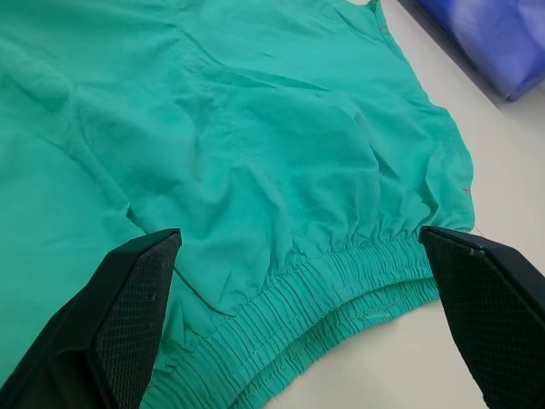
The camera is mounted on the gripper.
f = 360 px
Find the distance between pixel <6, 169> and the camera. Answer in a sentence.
It's roughly 14.0 centimetres from the lens.
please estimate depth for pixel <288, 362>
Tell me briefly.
14.5 centimetres or so.
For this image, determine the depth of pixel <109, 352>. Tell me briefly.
Maybe 6.0 centimetres.
